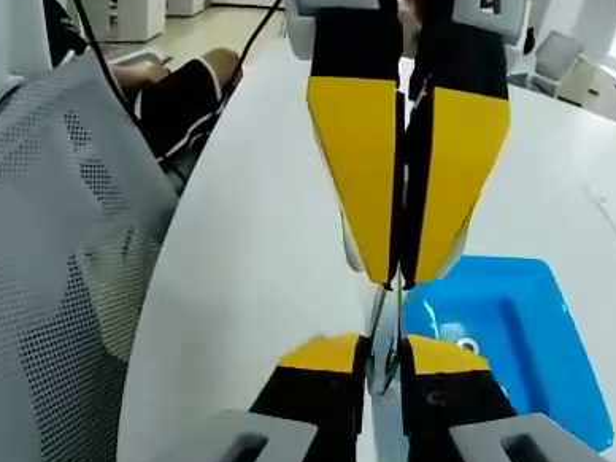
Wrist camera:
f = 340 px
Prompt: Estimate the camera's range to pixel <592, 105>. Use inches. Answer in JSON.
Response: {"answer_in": 90.8}

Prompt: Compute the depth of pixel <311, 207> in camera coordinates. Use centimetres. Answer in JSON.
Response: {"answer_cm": 32.3}

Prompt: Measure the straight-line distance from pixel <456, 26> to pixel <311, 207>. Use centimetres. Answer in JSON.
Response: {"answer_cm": 25.6}

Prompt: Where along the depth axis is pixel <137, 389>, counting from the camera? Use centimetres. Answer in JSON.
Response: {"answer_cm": 18.7}

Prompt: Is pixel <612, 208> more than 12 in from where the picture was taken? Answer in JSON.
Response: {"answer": true}

